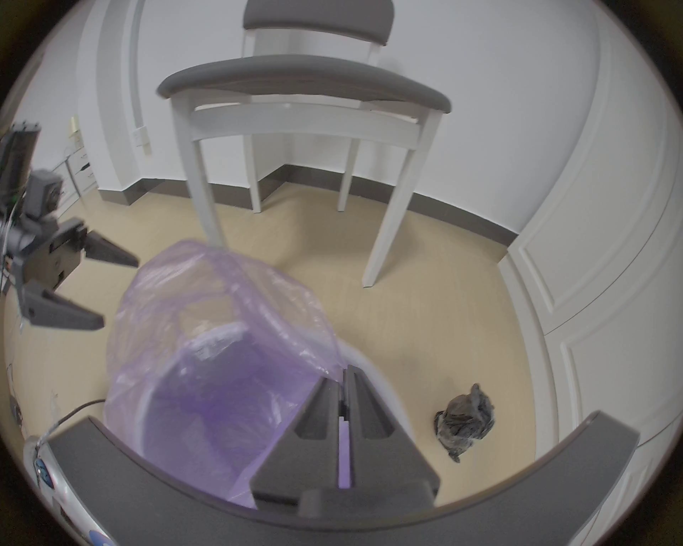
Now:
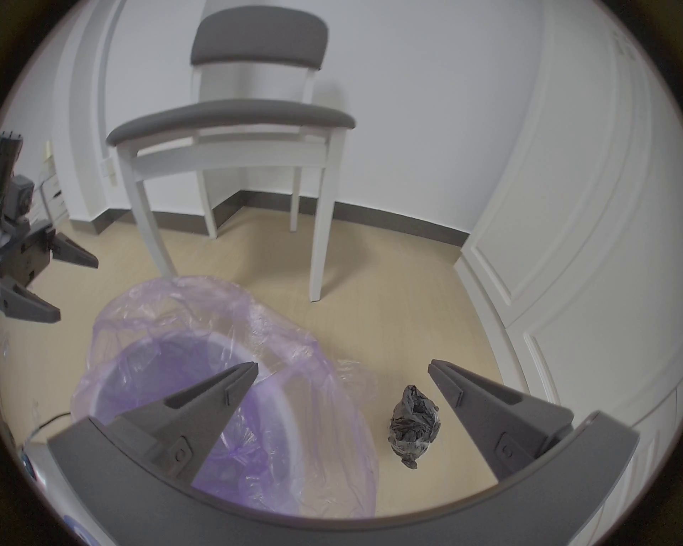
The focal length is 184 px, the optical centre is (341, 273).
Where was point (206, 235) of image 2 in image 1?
[250, 208]
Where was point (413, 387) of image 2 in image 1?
[477, 386]
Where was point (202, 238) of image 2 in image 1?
[245, 211]
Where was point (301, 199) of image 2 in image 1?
[353, 180]
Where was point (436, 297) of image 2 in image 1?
[481, 295]
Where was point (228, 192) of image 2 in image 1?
[274, 165]
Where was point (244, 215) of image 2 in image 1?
[288, 191]
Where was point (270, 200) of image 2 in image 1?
[316, 177]
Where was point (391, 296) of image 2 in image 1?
[441, 290]
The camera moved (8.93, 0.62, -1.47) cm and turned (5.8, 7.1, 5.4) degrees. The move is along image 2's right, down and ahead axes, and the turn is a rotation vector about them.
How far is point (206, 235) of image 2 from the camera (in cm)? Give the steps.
In image 1: (250, 208)
Lens distortion: too large to triangulate
Estimated depth ≈ 63.7 cm
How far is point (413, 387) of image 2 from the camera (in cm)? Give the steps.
In image 1: (477, 386)
Lens distortion: too large to triangulate
Estimated depth ≈ 23.6 cm
